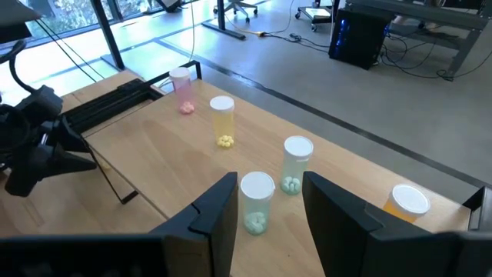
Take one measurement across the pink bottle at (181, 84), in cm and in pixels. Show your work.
True size ≈ 6.4 cm
Endpoints: (179, 68), (185, 114)
Apparent size = sqrt((185 - 179)^2 + (114 - 68)^2) = 46 px
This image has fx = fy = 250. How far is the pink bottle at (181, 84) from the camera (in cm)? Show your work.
Distance from the camera = focal length * true size / apparent size = 250 * 6.4 / 46 = 34.8 cm
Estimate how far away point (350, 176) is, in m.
0.277
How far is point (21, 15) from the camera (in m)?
0.680
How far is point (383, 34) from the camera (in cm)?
224.9
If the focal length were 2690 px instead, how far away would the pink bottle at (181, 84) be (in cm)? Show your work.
Distance from the camera = focal length * true size / apparent size = 2690 * 6.4 / 46 = 374.3 cm
